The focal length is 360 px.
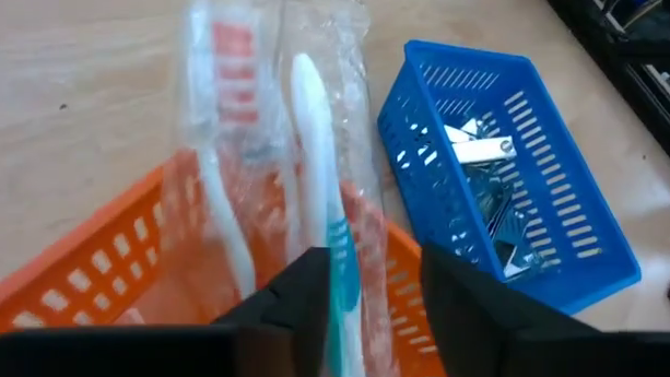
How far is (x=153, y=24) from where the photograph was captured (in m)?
0.198

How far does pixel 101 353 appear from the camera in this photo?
1.44 inches

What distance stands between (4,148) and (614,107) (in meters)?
0.551

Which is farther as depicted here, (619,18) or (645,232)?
(619,18)

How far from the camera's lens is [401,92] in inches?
7.83

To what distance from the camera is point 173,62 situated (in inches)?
7.63

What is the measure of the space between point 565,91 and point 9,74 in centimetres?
45.7

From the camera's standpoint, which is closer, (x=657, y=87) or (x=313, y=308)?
(x=313, y=308)

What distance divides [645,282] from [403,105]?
0.925 ft

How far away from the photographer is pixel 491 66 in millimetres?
230

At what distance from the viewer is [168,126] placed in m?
0.180

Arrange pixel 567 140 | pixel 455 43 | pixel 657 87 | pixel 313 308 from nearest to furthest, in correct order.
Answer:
pixel 313 308, pixel 567 140, pixel 455 43, pixel 657 87

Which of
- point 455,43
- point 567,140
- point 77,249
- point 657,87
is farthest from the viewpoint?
point 657,87

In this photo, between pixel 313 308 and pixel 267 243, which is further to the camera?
pixel 267 243

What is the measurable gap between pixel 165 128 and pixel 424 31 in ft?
0.769

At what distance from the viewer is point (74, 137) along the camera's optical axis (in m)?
0.161

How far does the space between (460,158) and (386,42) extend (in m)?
0.114

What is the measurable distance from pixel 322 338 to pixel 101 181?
0.422 feet

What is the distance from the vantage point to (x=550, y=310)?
0.064 m

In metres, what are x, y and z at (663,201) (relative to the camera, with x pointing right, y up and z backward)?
(0.360, -0.014, -0.375)

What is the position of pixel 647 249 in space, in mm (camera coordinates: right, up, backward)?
(295, -58, -324)

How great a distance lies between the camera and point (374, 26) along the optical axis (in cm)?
27.9

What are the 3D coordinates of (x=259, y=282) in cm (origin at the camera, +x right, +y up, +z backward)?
(-2.5, -3.1, -11.7)
